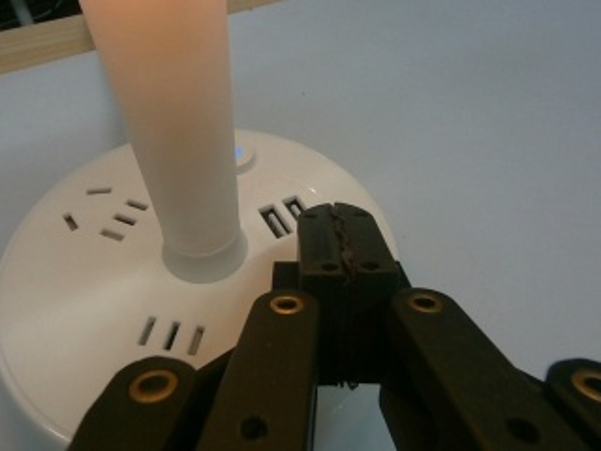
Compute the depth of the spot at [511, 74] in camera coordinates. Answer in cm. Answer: 25.1 cm.
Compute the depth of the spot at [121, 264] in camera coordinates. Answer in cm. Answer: 11.5 cm.
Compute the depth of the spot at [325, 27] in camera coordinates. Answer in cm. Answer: 27.7 cm.
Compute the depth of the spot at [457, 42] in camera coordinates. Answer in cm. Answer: 27.4 cm.
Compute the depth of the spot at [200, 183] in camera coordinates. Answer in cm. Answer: 8.8 cm.
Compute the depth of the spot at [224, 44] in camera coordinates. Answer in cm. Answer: 6.8 cm.
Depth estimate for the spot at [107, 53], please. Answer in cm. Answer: 6.6 cm.
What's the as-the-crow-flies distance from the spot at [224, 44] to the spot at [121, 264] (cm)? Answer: 7.3 cm.
